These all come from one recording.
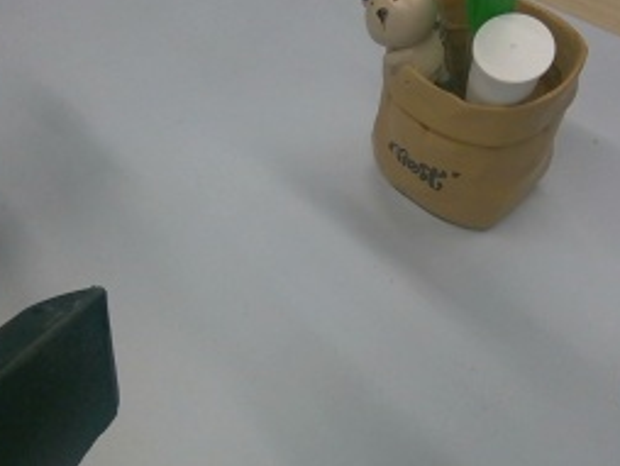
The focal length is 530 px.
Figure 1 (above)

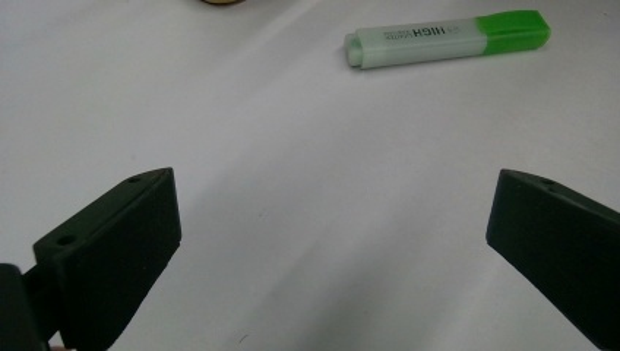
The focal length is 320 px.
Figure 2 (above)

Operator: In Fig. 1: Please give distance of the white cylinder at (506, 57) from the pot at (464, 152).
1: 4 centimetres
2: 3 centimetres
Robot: 1
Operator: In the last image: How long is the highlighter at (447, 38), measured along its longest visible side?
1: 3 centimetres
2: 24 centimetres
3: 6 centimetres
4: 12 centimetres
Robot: 4
